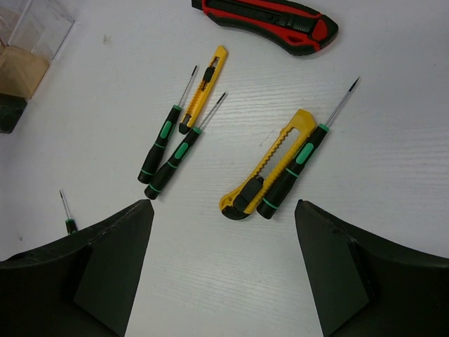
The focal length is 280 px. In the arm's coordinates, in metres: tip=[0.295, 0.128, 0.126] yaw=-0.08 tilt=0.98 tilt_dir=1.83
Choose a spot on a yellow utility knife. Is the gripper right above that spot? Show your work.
Yellow utility knife: at (270, 165)
Spot straight below the gripper: (279, 195)
Gap right in the image ~ -0.011 m
Gap up in the image ~ 0.029 m
Image right, in the arm's axes = (cos(yaw), sin(yaw)) = (cos(-0.08), sin(-0.08)) = (0.997, -0.080)
Image up, in the arm's axes = (-sin(yaw), cos(yaw)) = (0.080, 0.997)
Move = gap right * image right + gap up * image up = -0.011 * (0.997, -0.080) + 0.029 * (0.080, 0.997) = (-0.009, 0.030) m
Goal = tip + move = (0.295, 0.128) + (-0.009, 0.030) = (0.286, 0.158) m
Distance to move = sqrt((-0.009)**2 + 0.030**2) = 0.031 m
Lined up (within 0.02 m)? 0.031 >= 0.02, so no
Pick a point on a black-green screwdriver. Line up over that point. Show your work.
Black-green screwdriver: at (298, 165)
Spot straight below the gripper: (279, 195)
Gap right in the image ~ 0.017 m
Gap up in the image ~ 0.027 m
Image right, in the arm's axes = (cos(yaw), sin(yaw)) = (cos(-0.08), sin(-0.08)) = (0.997, -0.080)
Image up, in the arm's axes = (-sin(yaw), cos(yaw)) = (0.080, 0.997)
Move = gap right * image right + gap up * image up = 0.017 * (0.997, -0.080) + 0.027 * (0.080, 0.997) = (0.019, 0.026) m
Goal = tip + move = (0.295, 0.128) + (0.019, 0.026) = (0.314, 0.154) m
Distance to move = sqrt(0.019**2 + 0.026**2) = 0.032 m
Lined up already (within 0.02 m)? 0.032 >= 0.02, so no
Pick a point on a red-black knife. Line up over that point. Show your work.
Red-black knife: at (266, 15)
Spot straight below the gripper: (279, 195)
Gap right in the image ~ -0.008 m
Gap up in the image ~ 0.168 m
Image right, in the arm's axes = (cos(yaw), sin(yaw)) = (cos(-0.08), sin(-0.08)) = (0.997, -0.080)
Image up, in the arm's axes = (-sin(yaw), cos(yaw)) = (0.080, 0.997)
Move = gap right * image right + gap up * image up = -0.008 * (0.997, -0.080) + 0.168 * (0.080, 0.997) = (0.005, 0.168) m
Goal = tip + move = (0.295, 0.128) + (0.005, 0.168) = (0.300, 0.296) m
Distance to move = sqrt(0.005**2 + 0.168**2) = 0.168 m
Lined up already (within 0.02 m)? 0.168 >= 0.02, so no
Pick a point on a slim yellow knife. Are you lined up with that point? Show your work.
Slim yellow knife: at (205, 84)
Spot straight below the gripper: (279, 195)
Gap right in the image ~ -0.082 m
Gap up in the image ~ 0.118 m
Image right, in the arm's axes = (cos(yaw), sin(yaw)) = (cos(-0.08), sin(-0.08)) = (0.997, -0.080)
Image up, in the arm's axes = (-sin(yaw), cos(yaw)) = (0.080, 0.997)
Move = gap right * image right + gap up * image up = -0.082 * (0.997, -0.080) + 0.118 * (0.080, 0.997) = (-0.072, 0.124) m
Goal = tip + move = (0.295, 0.128) + (-0.072, 0.124) = (0.223, 0.252) m
Distance to move = sqrt((-0.072)**2 + 0.124**2) = 0.143 m
Lined up (within 0.02 m)? 0.143 >= 0.02, so no
